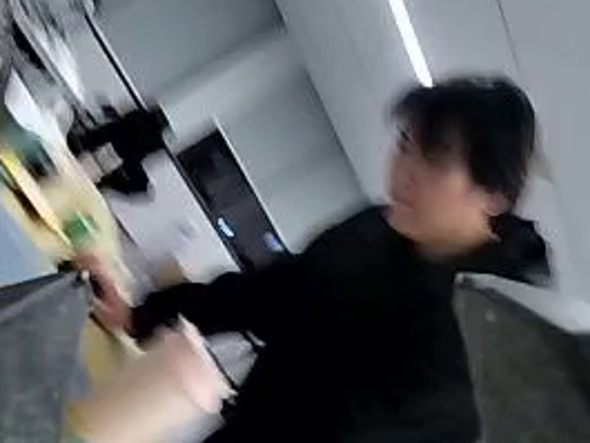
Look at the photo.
The spot at pixel (468,312) has a depth from the camera of 9.7 cm.
In camera coordinates, the spot at pixel (381,432) has a depth of 92.3 cm.
The spot at pixel (564,404) lies at roughly 6.9 cm from the camera.
